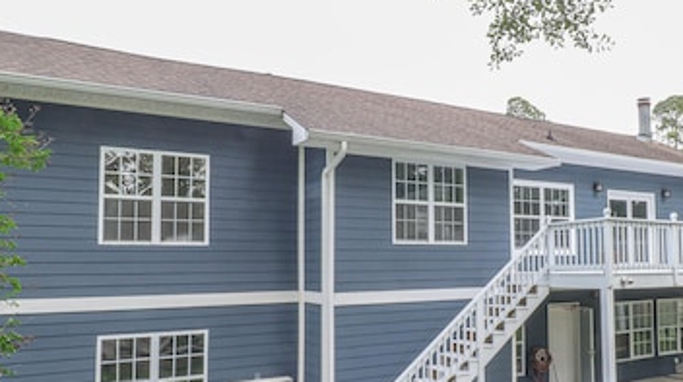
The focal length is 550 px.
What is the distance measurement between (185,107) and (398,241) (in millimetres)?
3521

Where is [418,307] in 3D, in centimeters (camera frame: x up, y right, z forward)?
(-179, 119, 829)

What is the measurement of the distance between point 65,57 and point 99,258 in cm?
306

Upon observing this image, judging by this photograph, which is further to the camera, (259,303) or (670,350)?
(670,350)

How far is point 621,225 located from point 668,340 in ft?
21.9

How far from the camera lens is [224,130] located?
27.8 feet

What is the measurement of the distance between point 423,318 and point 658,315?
706 centimetres

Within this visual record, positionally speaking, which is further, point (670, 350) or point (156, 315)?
point (670, 350)

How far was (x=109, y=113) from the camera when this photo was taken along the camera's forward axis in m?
7.92

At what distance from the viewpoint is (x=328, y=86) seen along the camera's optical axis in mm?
11778

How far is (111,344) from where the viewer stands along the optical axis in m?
7.57

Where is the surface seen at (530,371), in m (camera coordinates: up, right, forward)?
(-3.54, 3.72, 10.21)

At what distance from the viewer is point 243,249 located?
838cm

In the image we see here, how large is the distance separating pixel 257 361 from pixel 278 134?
11.2 feet

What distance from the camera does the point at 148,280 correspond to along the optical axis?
7.84 m

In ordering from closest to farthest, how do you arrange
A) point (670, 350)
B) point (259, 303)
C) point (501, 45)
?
point (501, 45) < point (259, 303) < point (670, 350)

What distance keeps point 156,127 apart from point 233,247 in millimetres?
1931

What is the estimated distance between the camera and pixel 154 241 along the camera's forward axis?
7.95 meters

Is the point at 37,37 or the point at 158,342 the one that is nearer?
the point at 158,342

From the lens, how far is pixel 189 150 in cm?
827

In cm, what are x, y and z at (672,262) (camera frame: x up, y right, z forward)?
(-104, 489, 751)

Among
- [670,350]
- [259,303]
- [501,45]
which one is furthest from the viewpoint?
[670,350]

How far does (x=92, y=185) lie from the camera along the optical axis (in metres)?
7.73
